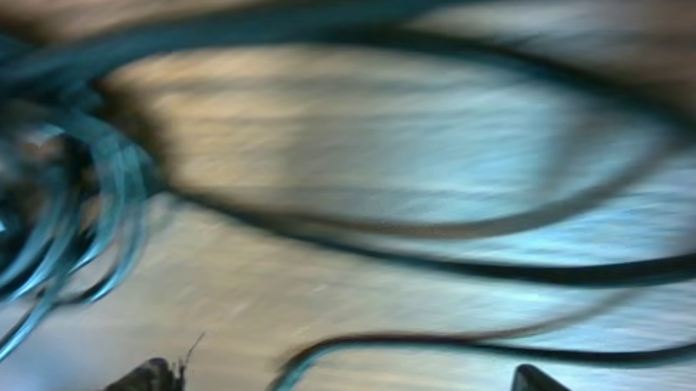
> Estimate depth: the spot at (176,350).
24.3 centimetres
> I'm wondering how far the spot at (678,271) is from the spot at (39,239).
18.6 centimetres
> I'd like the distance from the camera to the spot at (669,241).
9.9 centimetres
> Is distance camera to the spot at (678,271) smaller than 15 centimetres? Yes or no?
yes
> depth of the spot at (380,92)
10.1 centimetres
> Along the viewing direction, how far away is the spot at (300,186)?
12.8 centimetres
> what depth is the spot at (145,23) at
11.0 centimetres
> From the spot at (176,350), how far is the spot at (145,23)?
18.6 centimetres
